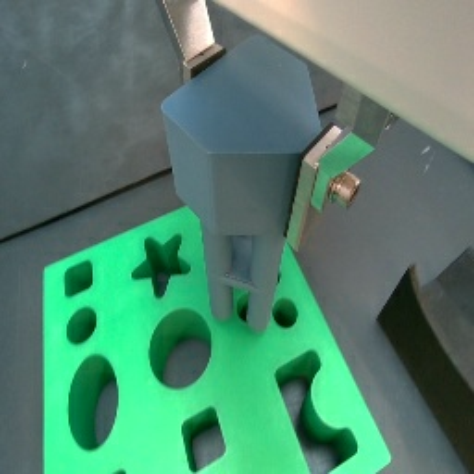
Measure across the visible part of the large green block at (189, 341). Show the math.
Actual span ~ 24.1 cm
Edges: (45, 341), (334, 341)
Span in pixels = 334 - 45 = 289 px
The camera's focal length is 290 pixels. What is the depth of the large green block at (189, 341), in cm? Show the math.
Depth = focal length * actual span / span in pixels = 290 * 24.1 / 289 = 24.2 cm
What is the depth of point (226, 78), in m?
0.14
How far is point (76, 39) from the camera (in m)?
0.34
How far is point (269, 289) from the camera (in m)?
0.19
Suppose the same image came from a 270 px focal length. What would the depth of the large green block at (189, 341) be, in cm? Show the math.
Depth = focal length * actual span / span in pixels = 270 * 24.1 / 289 = 22.5 cm
